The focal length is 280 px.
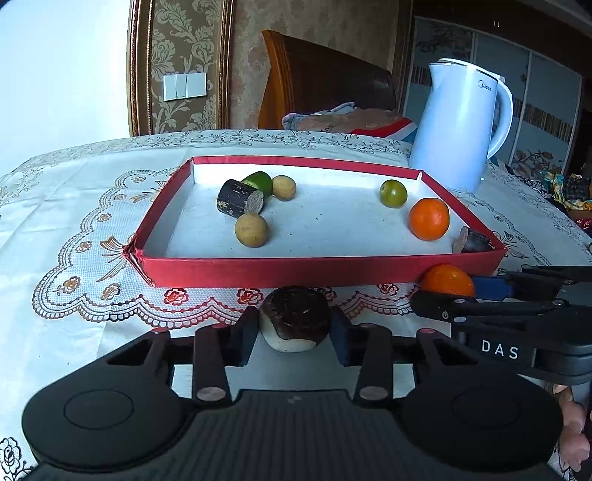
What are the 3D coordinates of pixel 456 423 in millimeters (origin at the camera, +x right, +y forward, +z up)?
(36, 44, -39)

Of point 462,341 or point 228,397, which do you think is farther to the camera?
point 462,341

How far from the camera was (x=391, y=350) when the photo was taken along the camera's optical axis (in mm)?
82

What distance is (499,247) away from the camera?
0.726 feet

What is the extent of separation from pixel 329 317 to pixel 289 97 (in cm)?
119.7

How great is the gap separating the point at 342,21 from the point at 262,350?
1.982 m

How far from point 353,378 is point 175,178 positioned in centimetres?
24.5

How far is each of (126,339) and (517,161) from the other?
149.83 inches

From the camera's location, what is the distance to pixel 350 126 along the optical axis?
1163 millimetres

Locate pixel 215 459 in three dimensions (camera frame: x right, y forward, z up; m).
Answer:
(-0.014, 0.039, -0.040)

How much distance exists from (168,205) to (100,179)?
20.0cm

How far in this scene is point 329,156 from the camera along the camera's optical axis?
1.510ft

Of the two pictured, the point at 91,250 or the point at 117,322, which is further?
the point at 91,250

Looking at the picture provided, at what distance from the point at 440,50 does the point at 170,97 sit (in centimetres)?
350.6

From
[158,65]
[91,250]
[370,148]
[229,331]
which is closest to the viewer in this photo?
[229,331]

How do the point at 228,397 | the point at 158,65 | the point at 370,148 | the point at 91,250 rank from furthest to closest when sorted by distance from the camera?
the point at 158,65 → the point at 370,148 → the point at 91,250 → the point at 228,397

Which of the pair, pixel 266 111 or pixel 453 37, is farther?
pixel 453 37

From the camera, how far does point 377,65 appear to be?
6.667ft

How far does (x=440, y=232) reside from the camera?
247mm

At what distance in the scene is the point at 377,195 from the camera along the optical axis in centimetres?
33.8

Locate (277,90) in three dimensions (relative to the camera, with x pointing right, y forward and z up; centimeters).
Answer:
(-6.5, 107.8, 68.1)

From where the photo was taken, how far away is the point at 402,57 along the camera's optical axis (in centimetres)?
239.6

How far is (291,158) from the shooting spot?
0.330m
